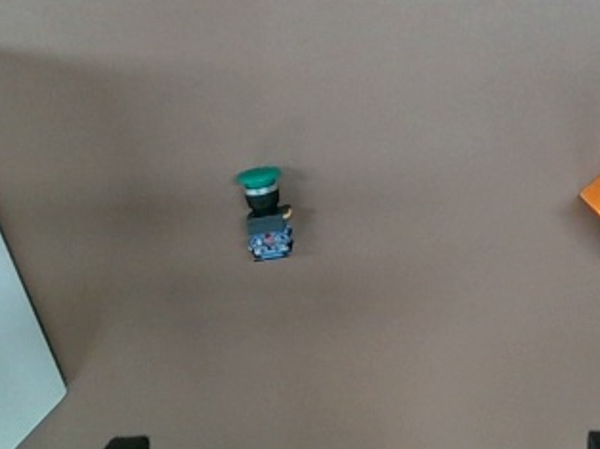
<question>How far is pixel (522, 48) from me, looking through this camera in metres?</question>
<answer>0.617 meters</answer>
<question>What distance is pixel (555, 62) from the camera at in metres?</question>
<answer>0.615 meters</answer>
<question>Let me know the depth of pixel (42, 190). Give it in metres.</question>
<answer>0.715 meters</answer>
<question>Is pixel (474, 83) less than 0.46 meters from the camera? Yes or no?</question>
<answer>no</answer>
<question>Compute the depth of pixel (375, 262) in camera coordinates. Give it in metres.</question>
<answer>0.685 meters</answer>
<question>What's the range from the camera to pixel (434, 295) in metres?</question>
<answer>0.684 meters</answer>
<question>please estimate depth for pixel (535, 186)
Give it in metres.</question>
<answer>0.644 meters</answer>
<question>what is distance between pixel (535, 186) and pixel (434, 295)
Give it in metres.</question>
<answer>0.138 meters</answer>
